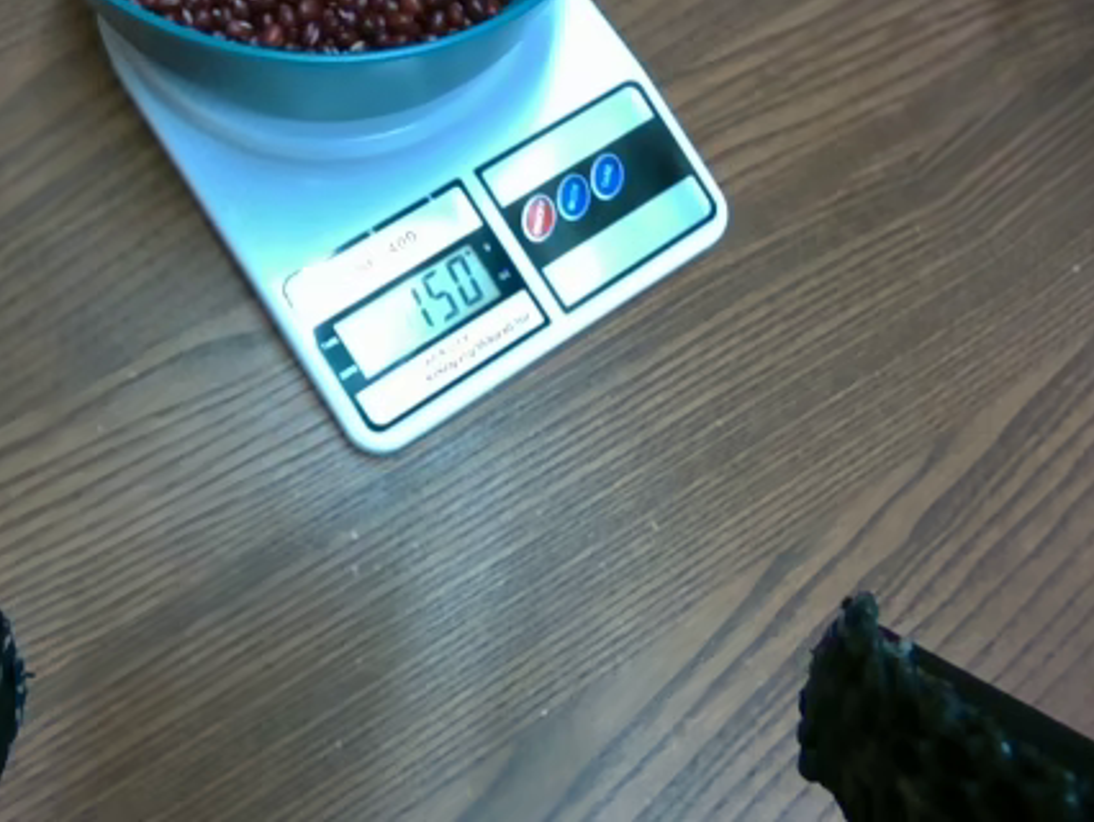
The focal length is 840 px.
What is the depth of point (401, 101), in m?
0.228
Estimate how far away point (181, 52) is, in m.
0.197
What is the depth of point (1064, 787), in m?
0.061
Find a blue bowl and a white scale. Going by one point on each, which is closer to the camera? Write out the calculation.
Blue bowl: at (299, 86), depth ≈ 20.5 cm
White scale: at (445, 229), depth ≈ 26.7 cm
Depths: 20.5 < 26.7
Closer: blue bowl
